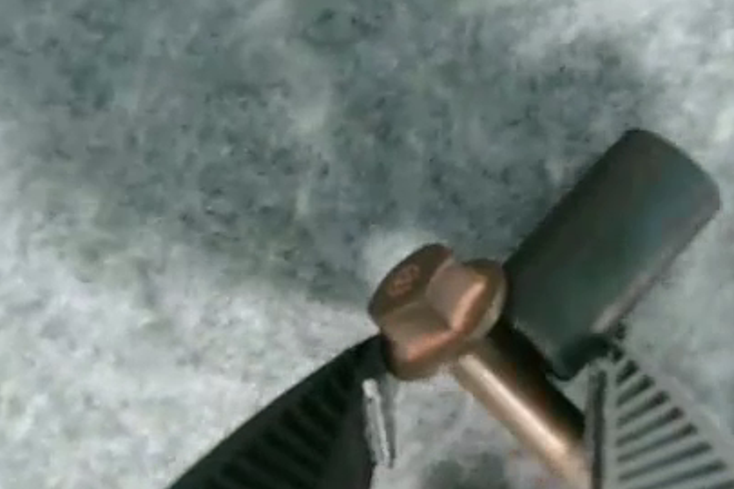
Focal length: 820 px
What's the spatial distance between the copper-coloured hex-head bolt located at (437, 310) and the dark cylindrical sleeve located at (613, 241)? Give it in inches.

The distance is about 1.2 in.

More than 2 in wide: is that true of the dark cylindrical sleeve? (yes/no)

no

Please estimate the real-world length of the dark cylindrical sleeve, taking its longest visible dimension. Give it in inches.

Looks like 1.3 in.

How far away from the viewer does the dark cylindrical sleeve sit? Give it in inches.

It's roughly 4.5 in from the lens.

